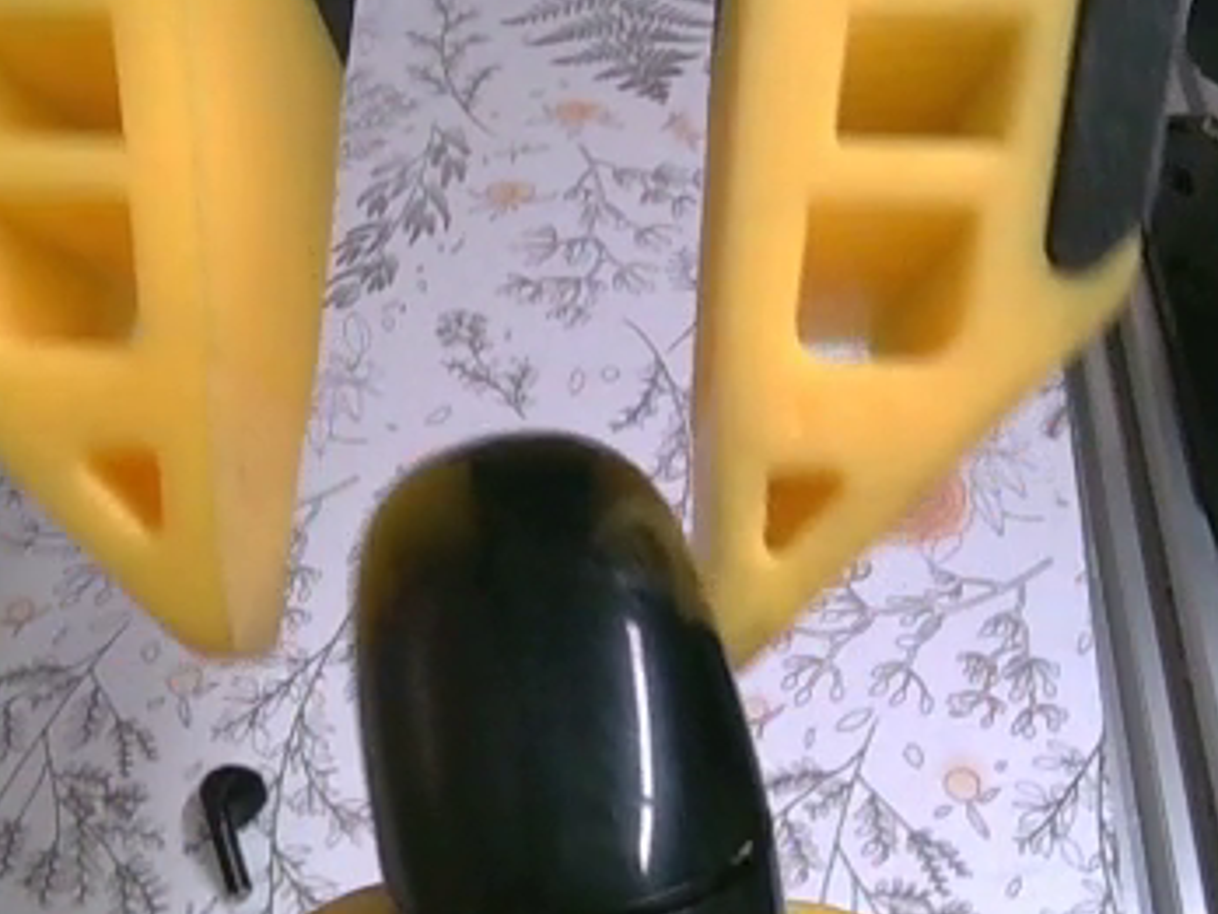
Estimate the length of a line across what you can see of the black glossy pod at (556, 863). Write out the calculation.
Actual size ≈ 1.9 cm
Endpoints: (394, 893), (769, 826)
Apparent size = √((769 − 394)² + (893 − 826)²) = 381 px
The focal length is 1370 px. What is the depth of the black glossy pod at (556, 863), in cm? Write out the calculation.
Depth = focal length × actual size ÷ apparent size = 1370 × 1.9 ÷ 381 = 6.8 cm
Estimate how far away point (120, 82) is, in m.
0.082
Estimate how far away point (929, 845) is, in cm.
32.8
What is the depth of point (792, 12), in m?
0.080
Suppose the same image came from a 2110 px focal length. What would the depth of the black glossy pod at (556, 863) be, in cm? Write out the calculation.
Depth = focal length × actual size ÷ apparent size = 2110 × 1.9 ÷ 381 = 10.5 cm
